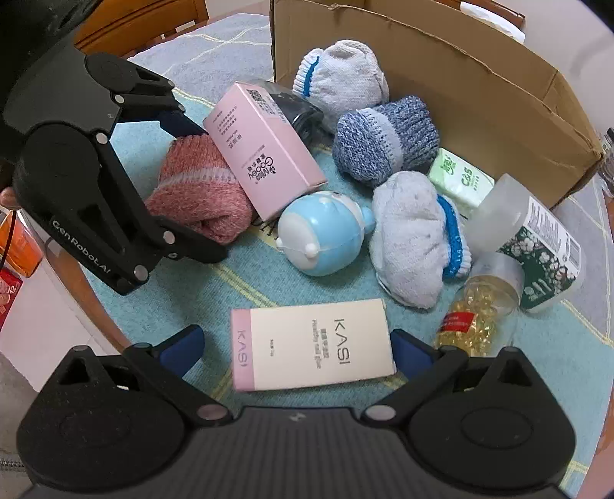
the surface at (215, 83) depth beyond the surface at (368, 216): 0.11 m
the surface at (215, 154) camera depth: 0.17 m
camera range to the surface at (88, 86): 0.10 m
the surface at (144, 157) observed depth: 0.21 m
